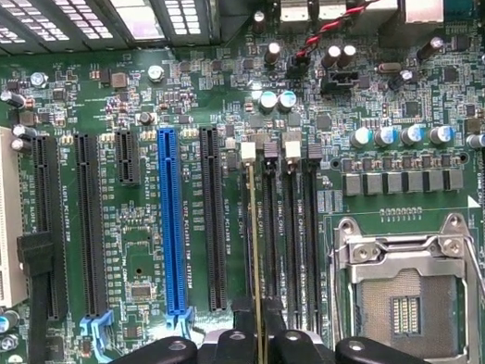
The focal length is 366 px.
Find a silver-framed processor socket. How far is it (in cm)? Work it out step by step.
Pixel: (403, 306)
Endpoints: (347, 301), (479, 295)
Span in the image = √((479 - 347)² + (301 - 295)²) = 132 px
Physical span ≈ 6.8 cm
Distance from the camera = focal length · physical span / span in the image = 366 · 6.8 / 132 = 18.9 cm
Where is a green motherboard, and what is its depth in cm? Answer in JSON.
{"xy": [128, 89], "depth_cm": 18.4}
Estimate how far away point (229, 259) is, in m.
0.186
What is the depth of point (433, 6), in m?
0.156
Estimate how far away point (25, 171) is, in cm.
18.3
